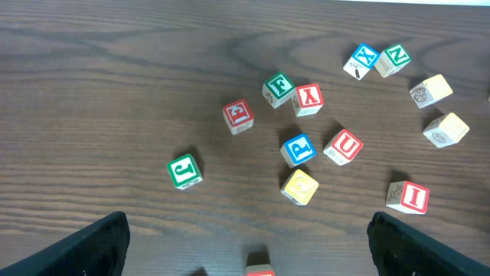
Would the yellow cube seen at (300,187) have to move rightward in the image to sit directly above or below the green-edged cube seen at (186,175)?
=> no
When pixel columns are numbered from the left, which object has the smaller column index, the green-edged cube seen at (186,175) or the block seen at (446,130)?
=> the green-edged cube
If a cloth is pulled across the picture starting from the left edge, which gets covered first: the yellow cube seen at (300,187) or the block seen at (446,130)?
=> the yellow cube
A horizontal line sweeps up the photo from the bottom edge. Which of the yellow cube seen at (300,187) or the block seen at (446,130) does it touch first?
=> the yellow cube
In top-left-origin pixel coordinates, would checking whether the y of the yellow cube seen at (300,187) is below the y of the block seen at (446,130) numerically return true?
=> no
